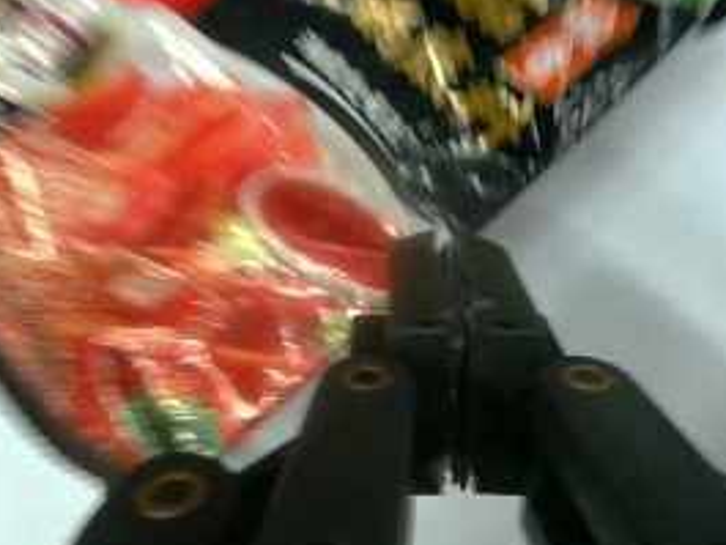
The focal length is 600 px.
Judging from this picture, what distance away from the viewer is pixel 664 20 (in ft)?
0.442

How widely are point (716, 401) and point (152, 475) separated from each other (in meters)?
0.138

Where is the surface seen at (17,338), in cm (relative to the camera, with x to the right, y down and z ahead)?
(-8.5, 1.6, 14.9)

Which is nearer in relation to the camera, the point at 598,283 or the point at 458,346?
the point at 458,346

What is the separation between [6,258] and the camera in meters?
0.153

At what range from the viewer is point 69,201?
154 mm

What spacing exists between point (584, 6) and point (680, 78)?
37mm

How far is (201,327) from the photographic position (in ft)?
0.464

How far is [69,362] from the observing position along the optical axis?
0.145 metres

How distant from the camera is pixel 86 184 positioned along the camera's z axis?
15.4 cm

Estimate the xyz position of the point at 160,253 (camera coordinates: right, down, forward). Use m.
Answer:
(-0.050, -0.005, 0.148)

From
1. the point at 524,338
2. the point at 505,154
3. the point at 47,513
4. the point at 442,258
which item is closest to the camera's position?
the point at 524,338

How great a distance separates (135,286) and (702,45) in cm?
16.0

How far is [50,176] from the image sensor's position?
6.10 inches

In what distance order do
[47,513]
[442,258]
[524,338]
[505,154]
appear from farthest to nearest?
[47,513], [505,154], [442,258], [524,338]

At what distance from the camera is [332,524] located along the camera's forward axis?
0.166 feet

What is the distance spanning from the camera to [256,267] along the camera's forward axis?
0.467 feet

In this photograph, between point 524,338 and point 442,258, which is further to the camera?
point 442,258

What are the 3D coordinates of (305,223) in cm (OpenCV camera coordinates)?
(-1.4, -1.2, 14.3)

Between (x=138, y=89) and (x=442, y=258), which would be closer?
(x=442, y=258)

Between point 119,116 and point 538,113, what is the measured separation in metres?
0.107

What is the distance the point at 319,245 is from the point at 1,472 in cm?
12.3
